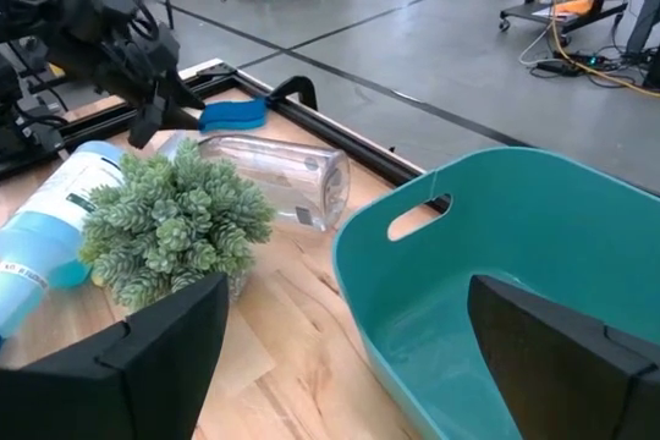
- axial distance tip to the printed label at pixel (10, 268) (inches): 8.6
- the printed label at pixel (10, 268) left or right of hand: left
